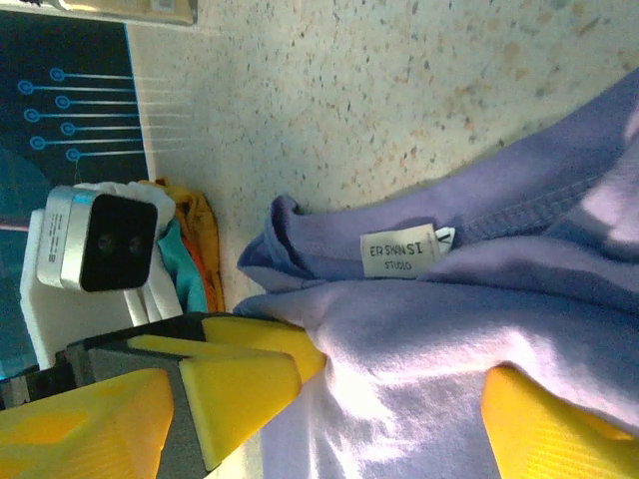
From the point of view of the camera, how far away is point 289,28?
0.565ft

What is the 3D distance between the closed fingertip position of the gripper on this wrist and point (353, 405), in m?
0.061

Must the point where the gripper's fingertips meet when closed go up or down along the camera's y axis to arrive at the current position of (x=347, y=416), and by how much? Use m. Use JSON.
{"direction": "down", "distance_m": 0.034}

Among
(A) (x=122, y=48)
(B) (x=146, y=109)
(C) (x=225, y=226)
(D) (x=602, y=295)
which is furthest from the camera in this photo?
(A) (x=122, y=48)

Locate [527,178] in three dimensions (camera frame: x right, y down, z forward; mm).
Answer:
(49, -15, 92)

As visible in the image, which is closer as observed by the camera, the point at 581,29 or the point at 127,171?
the point at 581,29

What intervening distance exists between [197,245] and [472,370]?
0.249m

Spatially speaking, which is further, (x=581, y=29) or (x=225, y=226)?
(x=225, y=226)

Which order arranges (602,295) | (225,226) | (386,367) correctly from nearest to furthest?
1. (602,295)
2. (386,367)
3. (225,226)

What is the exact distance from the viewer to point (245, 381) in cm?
12.7

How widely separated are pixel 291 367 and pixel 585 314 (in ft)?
0.300

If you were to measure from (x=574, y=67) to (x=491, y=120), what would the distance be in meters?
0.021

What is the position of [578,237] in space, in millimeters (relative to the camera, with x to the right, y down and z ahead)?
(55, -1, 83)

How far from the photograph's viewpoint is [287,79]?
0.595 ft

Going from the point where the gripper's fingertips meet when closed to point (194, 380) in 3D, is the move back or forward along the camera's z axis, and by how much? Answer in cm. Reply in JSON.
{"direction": "forward", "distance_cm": 2.7}

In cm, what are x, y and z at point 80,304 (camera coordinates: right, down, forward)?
(-10.8, 2.7, 17.3)

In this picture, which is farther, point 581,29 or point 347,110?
point 347,110

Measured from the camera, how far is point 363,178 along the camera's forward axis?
14.5 cm

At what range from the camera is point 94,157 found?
57.6cm

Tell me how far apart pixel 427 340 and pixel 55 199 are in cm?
15.2

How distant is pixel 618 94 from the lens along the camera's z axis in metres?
0.074

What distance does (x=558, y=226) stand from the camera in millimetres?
86

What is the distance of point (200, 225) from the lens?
1.005 ft

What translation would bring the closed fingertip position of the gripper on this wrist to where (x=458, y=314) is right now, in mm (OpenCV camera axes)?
(34, -16, 7)

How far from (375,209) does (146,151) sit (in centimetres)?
48.7

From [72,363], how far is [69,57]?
0.576m

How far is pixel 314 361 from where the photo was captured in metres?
0.175
